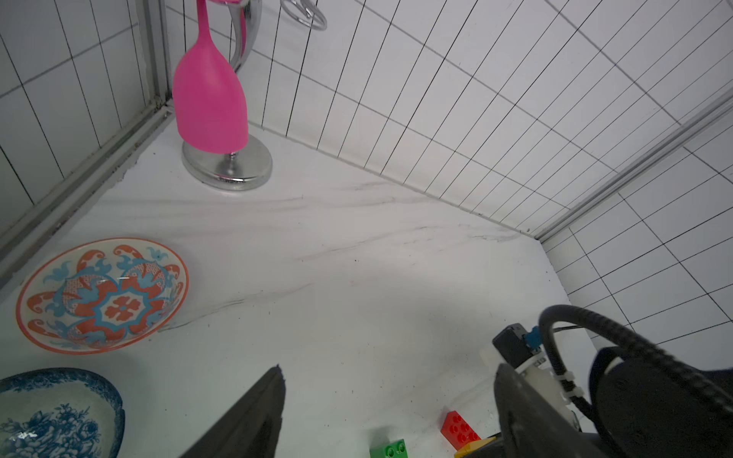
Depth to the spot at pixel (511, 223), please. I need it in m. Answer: 0.874 metres, roughly.
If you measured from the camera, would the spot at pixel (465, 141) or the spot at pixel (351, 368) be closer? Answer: The nearer one is the spot at pixel (351, 368).
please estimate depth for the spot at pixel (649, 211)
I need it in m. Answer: 0.693 metres.
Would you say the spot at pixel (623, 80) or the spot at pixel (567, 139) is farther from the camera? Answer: That would be the spot at pixel (567, 139).
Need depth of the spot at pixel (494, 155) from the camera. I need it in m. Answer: 0.687 metres.
